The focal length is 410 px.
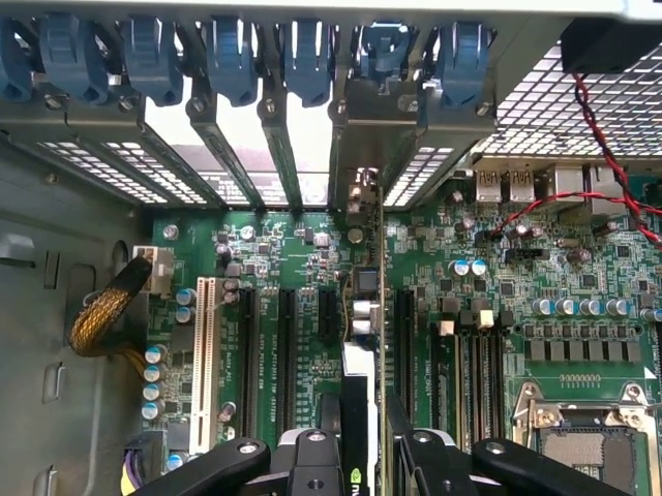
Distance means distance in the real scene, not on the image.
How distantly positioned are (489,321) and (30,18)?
0.205m

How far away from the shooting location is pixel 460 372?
0.703 ft

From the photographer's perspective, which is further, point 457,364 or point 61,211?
point 457,364

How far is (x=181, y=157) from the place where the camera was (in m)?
0.147

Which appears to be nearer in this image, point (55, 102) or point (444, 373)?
point (55, 102)

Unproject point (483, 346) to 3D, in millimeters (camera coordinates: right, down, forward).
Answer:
(81, 50, 215)

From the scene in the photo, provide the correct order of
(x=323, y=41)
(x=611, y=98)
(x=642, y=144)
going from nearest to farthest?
1. (x=323, y=41)
2. (x=611, y=98)
3. (x=642, y=144)

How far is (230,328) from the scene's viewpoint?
216 mm

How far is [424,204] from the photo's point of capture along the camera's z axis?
22.6 centimetres

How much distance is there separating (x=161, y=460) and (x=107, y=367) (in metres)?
0.056

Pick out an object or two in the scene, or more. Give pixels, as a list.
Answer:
- gpu (364,311)

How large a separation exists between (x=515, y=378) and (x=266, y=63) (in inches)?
7.73

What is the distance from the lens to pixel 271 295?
219mm

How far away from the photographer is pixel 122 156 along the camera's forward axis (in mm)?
141

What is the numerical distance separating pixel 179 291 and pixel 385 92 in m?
0.156

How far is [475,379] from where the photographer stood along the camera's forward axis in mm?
214

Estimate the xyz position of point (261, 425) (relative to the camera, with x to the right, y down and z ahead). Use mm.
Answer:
(-36, 90, 210)

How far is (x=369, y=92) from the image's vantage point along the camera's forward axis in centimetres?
11.5
